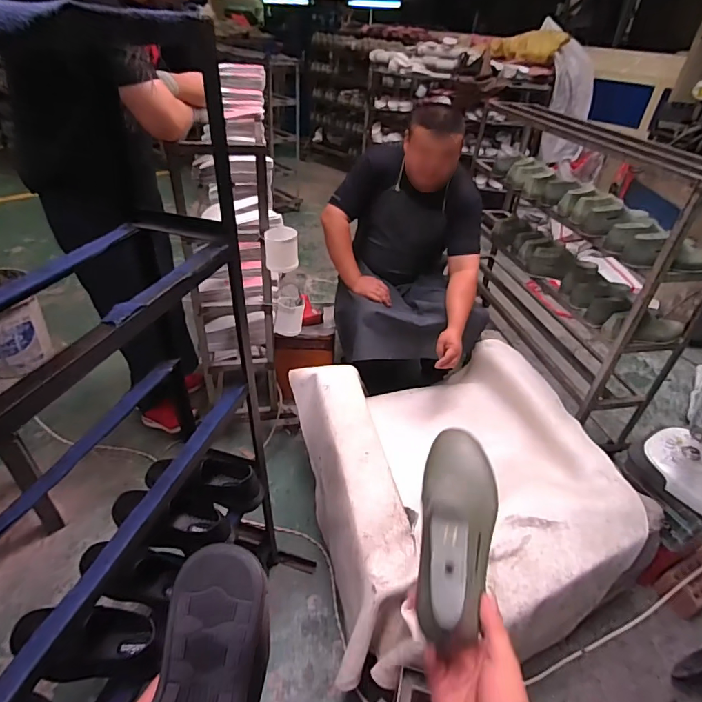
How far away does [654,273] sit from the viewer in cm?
119.5

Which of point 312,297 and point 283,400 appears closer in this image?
point 283,400

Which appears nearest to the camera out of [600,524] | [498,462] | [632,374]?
[600,524]

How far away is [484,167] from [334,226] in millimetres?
823

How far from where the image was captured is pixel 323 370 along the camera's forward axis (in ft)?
4.86

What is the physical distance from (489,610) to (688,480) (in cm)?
105.1

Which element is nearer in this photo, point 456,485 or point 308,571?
point 456,485

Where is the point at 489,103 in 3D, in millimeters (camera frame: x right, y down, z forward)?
(598, -1068, 1910)

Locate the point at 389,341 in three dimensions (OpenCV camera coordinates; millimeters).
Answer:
(139, -33, 1578)

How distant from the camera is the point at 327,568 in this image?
129.7cm

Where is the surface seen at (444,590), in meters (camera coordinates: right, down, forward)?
(0.086, 0.221, 0.408)

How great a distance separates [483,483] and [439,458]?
0.06 metres

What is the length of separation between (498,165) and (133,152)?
1.39 m

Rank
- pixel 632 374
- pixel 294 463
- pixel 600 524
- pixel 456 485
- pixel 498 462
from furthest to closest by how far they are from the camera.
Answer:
pixel 632 374 → pixel 294 463 → pixel 498 462 → pixel 600 524 → pixel 456 485

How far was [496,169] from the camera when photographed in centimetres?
186.5

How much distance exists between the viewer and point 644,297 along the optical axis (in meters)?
1.23

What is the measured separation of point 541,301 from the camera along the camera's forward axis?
2188 millimetres

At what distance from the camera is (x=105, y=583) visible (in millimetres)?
757

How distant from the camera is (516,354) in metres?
1.58

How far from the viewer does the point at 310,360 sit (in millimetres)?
1727

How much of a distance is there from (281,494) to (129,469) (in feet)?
1.71

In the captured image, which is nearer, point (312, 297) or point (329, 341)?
point (329, 341)

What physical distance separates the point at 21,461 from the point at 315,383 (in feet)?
2.75
